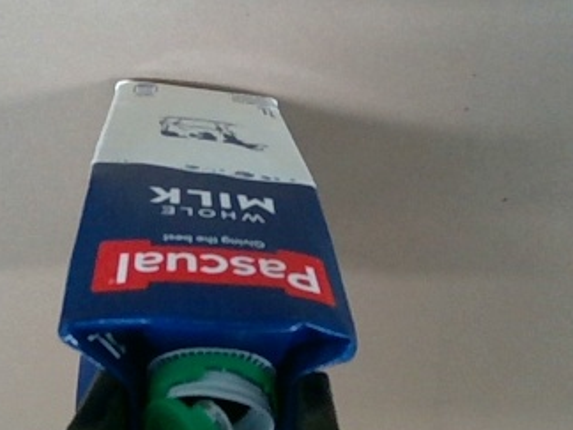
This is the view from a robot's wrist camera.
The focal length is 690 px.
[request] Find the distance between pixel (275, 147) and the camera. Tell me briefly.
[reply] The distance from the camera to pixel (275, 147) is 249 millimetres.
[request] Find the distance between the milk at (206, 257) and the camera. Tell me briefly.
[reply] The distance from the camera to the milk at (206, 257) is 167 millimetres.
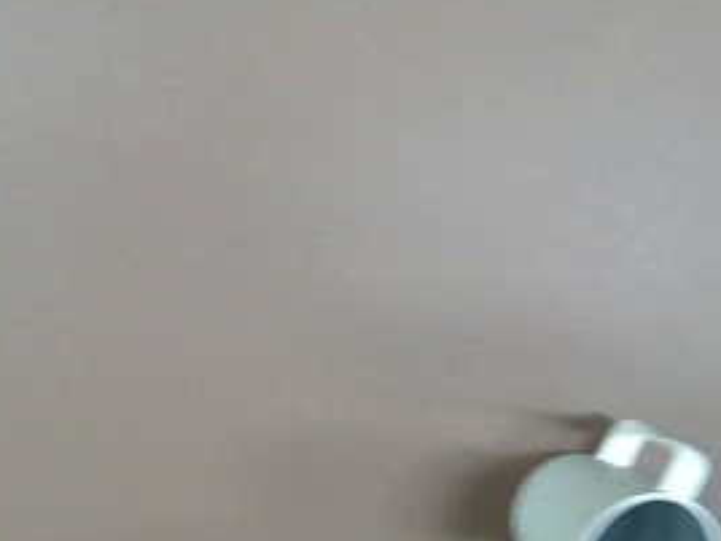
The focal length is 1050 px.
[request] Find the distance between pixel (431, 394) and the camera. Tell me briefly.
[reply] The distance from the camera to pixel (431, 394) is 610 millimetres.
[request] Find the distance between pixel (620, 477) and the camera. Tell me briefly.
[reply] The distance from the camera to pixel (620, 477) is 574 millimetres.
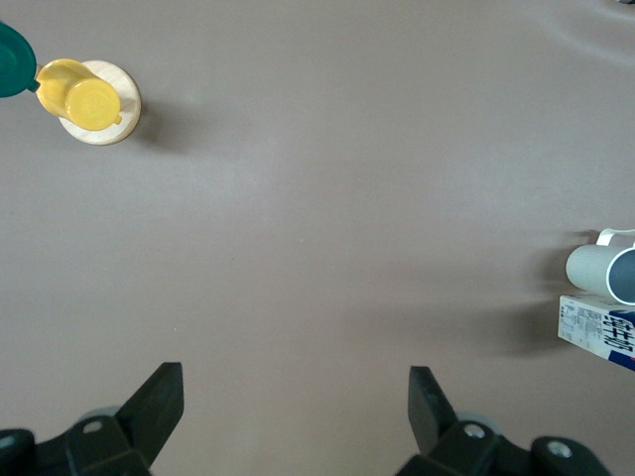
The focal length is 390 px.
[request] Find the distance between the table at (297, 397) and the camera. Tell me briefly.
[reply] The distance from the camera to the table at (297, 397) is 652 millimetres.
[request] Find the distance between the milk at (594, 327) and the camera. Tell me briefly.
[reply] The distance from the camera to the milk at (594, 327) is 563 millimetres.
